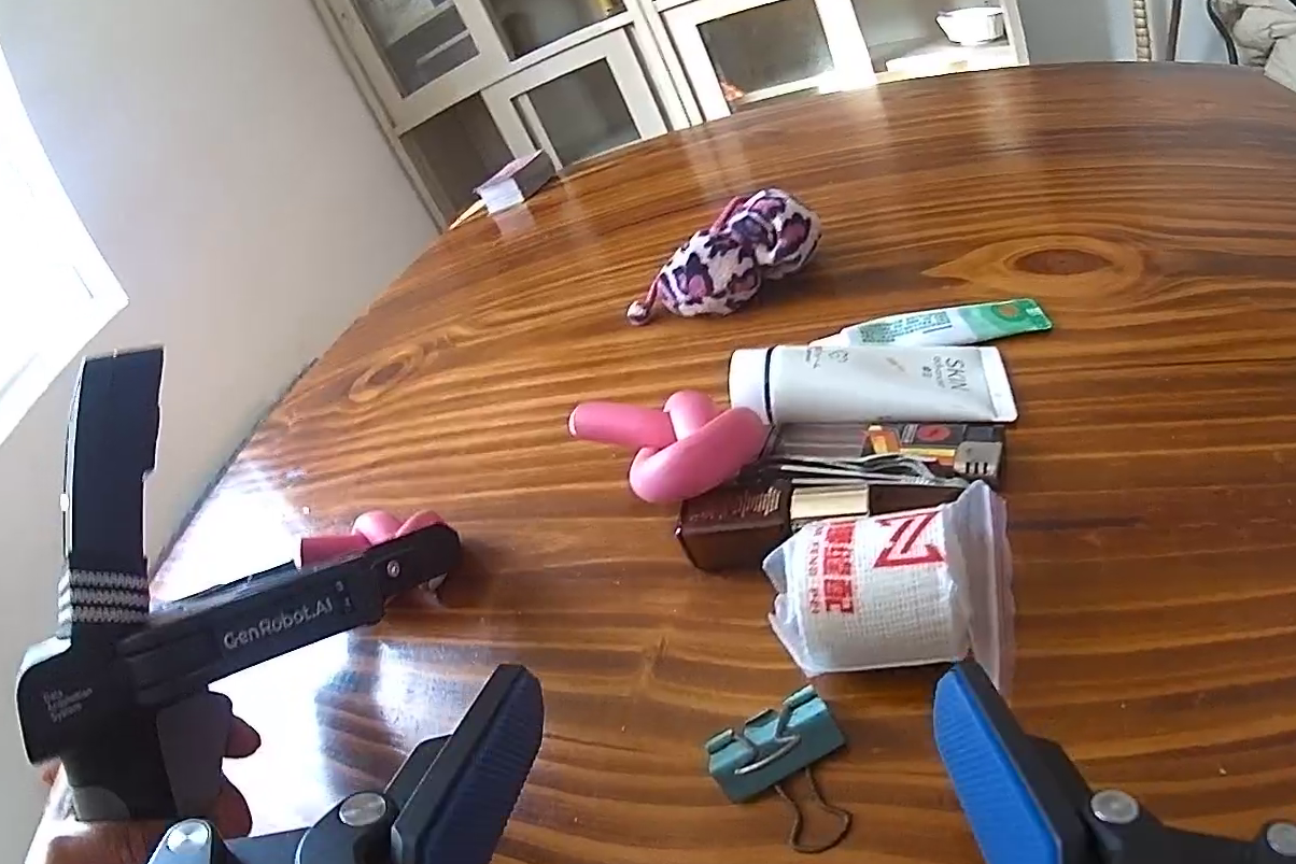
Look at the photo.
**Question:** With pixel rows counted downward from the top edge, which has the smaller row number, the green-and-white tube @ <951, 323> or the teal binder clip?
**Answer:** the green-and-white tube

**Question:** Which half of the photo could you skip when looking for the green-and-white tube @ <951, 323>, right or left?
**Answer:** left

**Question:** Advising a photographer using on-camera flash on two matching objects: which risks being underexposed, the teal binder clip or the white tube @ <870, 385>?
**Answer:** the white tube

